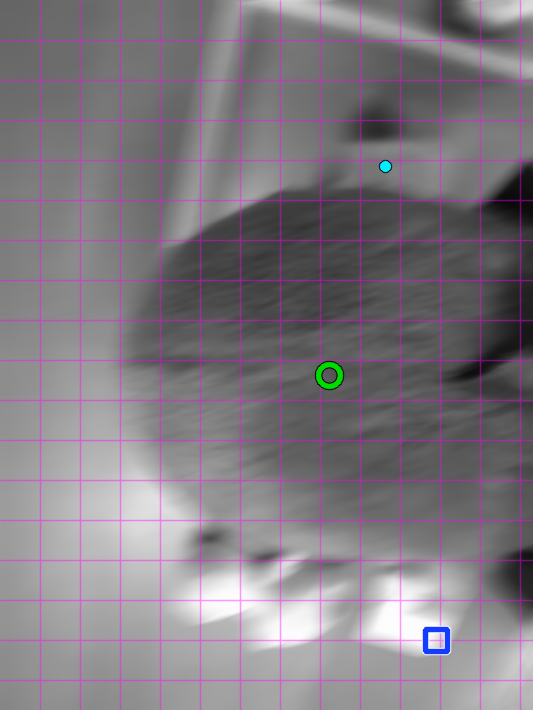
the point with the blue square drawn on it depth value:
13.1 inches
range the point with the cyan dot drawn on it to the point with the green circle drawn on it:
7.8 inches
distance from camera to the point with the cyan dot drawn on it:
9.8 inches
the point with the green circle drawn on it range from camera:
3.1 inches
